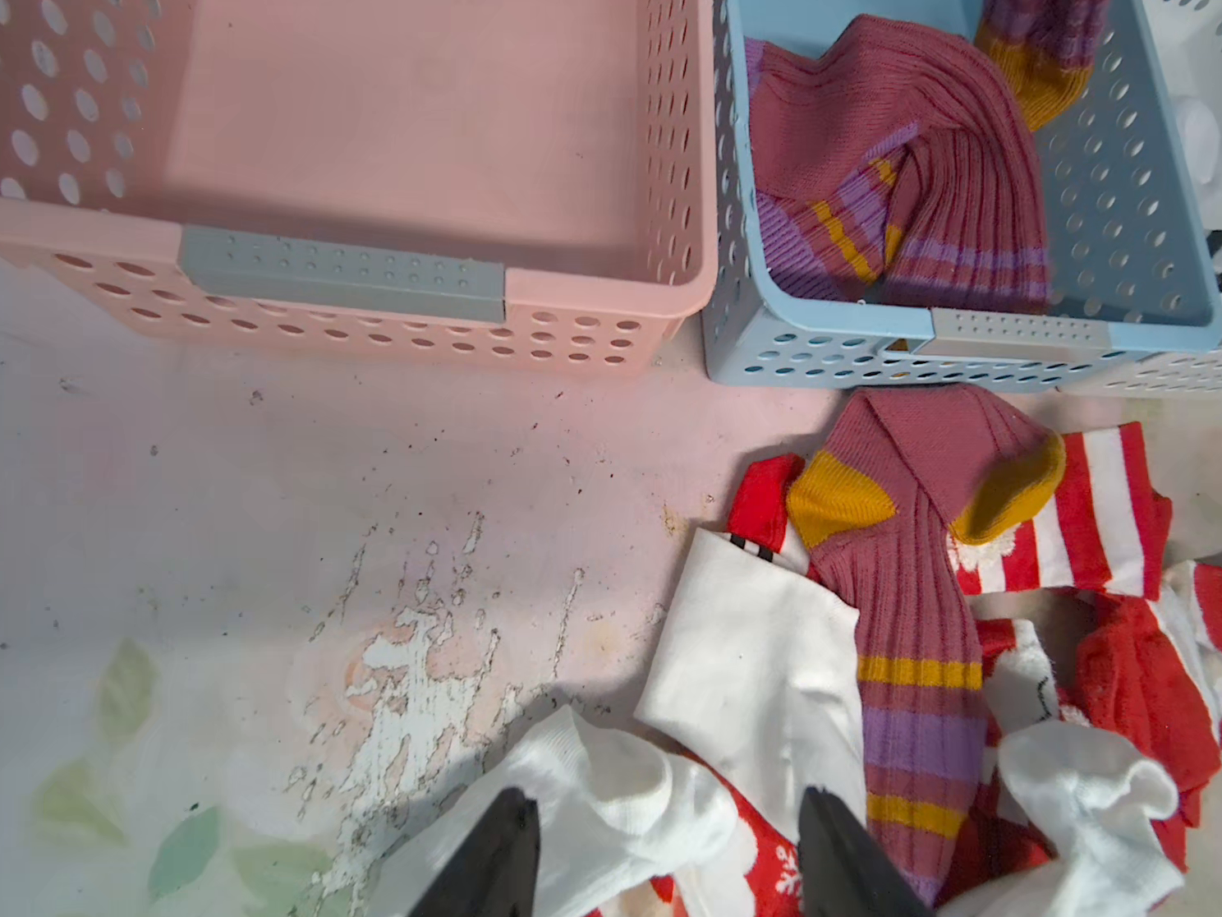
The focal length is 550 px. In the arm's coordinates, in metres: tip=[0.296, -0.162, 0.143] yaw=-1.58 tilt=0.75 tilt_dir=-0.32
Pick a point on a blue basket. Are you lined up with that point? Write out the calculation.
Blue basket: at (838, 356)
Going straight down, the gripper lands at: (580, 698)
Offset right in the picture ≈ 0.100 m
Offset up in the picture ≈ 0.129 m
Picture right, in the arm's axes = (cos(yaw), sin(yaw)) = (cos(-1.58), sin(-1.58)) = (-0.009, -1.000)
Picture up, in the arm's axes = (-sin(yaw), cos(yaw)) = (1.000, -0.009)
Move = offset right × picture right + offset up × picture up = 0.100 × (-0.009, -1.000) + 0.129 × (1.000, -0.009) = (0.128, -0.101) m
Target = tip + move = (0.296, -0.162) + (0.128, -0.101) = (0.424, -0.263) m
Length of the move = √(0.128² + (-0.101)²) = 0.163 m
Lined up (within 0.02 m)? 0.163 ≥ 0.02, so no
